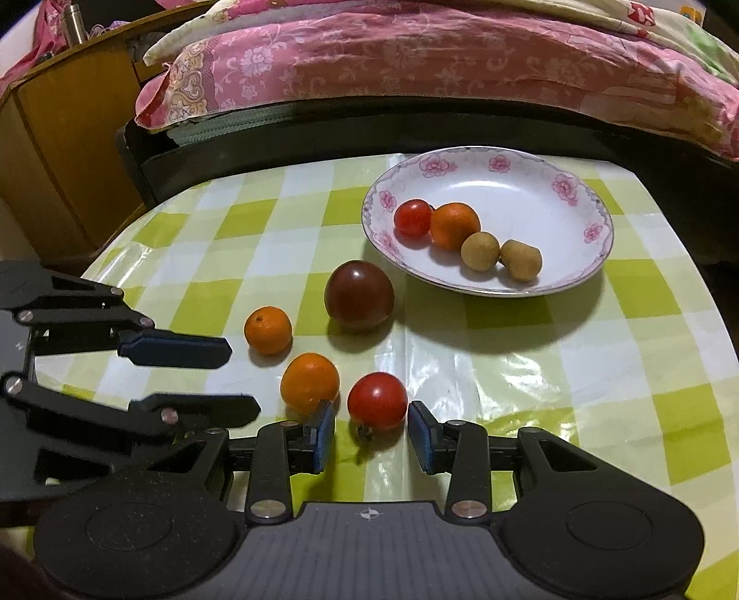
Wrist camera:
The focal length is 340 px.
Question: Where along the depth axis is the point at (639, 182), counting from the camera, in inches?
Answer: 10.2

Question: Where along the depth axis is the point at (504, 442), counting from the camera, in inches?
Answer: 3.6

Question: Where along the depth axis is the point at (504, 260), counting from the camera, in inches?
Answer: 8.0

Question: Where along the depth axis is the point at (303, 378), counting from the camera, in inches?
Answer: 6.9

